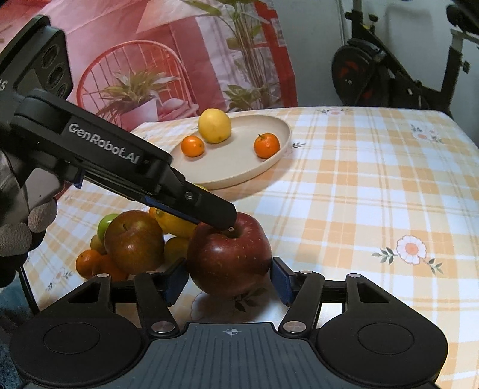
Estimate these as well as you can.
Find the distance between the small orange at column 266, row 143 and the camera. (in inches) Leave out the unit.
11.0
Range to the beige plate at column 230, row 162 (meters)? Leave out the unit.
0.315
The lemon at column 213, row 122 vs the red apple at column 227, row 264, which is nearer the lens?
red apple
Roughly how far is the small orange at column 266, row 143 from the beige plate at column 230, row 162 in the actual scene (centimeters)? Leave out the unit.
6.2
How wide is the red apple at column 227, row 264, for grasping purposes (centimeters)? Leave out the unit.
5.2
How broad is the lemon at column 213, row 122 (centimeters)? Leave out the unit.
5.5
